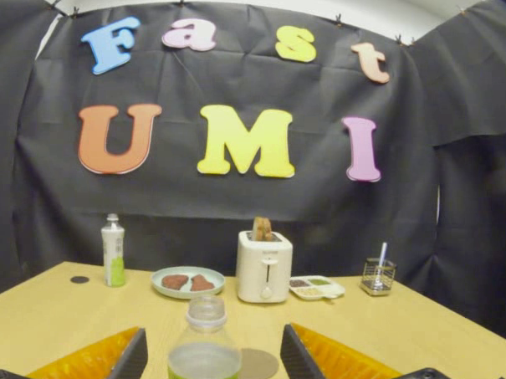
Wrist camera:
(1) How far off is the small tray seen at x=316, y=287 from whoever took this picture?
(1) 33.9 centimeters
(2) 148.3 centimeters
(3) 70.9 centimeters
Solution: 3
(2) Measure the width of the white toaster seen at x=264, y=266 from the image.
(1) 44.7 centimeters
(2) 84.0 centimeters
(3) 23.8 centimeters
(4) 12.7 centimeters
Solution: 4
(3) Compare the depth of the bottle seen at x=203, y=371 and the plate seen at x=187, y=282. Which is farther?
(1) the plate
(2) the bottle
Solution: 1
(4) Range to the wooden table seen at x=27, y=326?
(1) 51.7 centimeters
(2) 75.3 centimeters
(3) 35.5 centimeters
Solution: 3
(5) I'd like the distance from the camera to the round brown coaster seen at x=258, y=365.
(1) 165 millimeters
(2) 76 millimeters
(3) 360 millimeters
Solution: 3
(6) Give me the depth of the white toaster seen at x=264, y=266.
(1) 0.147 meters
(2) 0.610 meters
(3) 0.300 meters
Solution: 2
